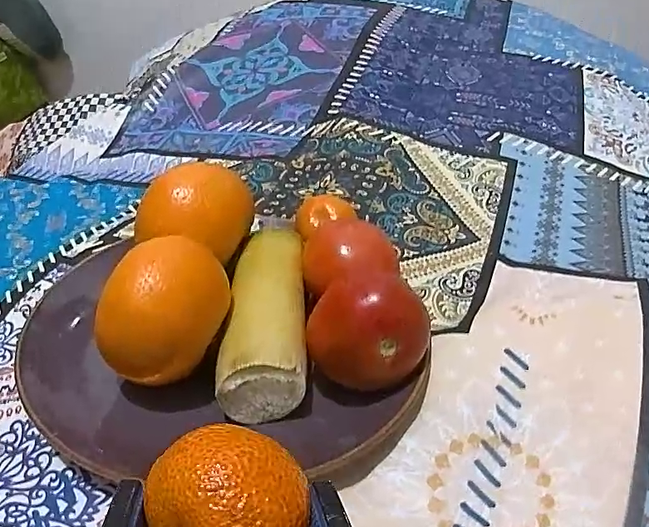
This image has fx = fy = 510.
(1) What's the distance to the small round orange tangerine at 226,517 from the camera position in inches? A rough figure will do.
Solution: 3 inches
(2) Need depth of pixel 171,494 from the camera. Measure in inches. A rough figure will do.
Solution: 4 inches
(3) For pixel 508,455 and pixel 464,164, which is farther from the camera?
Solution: pixel 464,164
